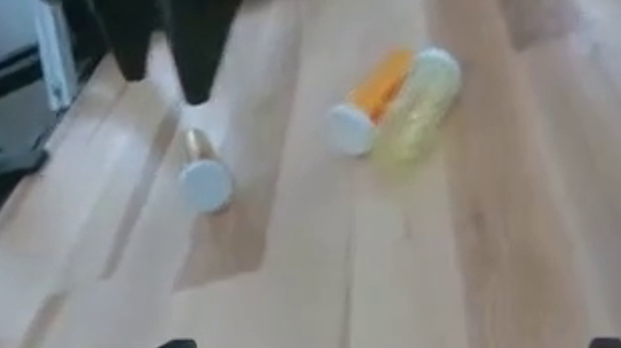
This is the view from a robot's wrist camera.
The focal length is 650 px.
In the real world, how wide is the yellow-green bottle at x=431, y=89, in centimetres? Around 2.5 centimetres.
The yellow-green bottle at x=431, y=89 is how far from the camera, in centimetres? Around 31.4 centimetres.
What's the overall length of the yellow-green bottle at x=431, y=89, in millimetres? Around 61 millimetres.
